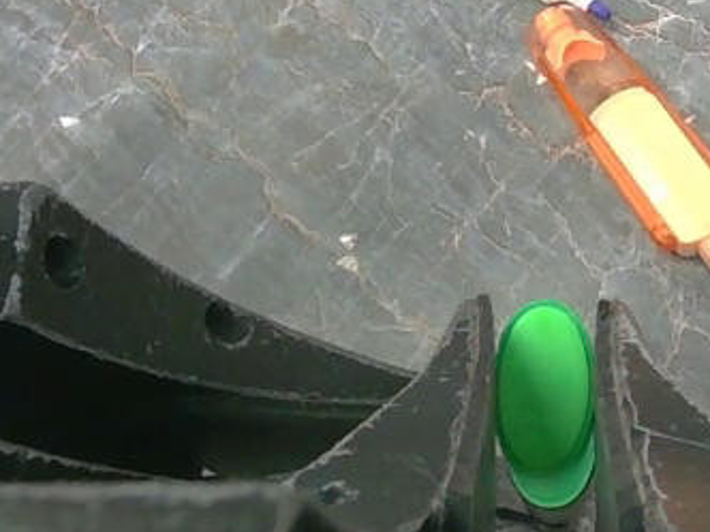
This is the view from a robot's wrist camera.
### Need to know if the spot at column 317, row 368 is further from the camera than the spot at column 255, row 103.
no

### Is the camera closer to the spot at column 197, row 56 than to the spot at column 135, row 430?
no

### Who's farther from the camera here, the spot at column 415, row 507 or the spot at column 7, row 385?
I think the spot at column 7, row 385.

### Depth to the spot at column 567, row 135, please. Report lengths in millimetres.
About 262 mm.

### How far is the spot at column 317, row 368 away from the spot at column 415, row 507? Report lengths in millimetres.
My estimate is 98 mm.

